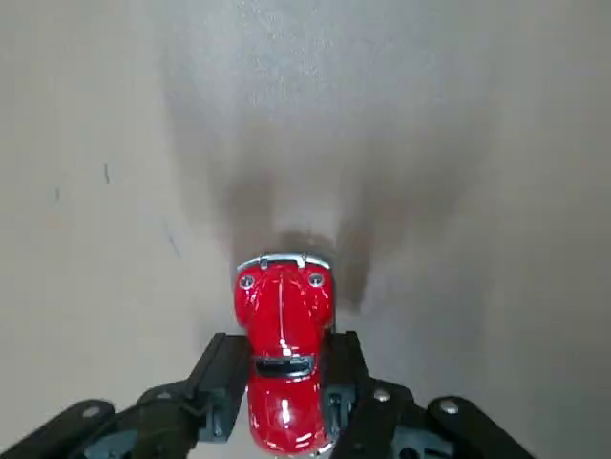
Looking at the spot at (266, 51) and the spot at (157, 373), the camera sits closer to the spot at (266, 51).
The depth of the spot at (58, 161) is 16.8 cm.
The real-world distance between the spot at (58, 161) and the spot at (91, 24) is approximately 6.1 cm.
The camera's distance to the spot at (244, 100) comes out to 15.6 cm.
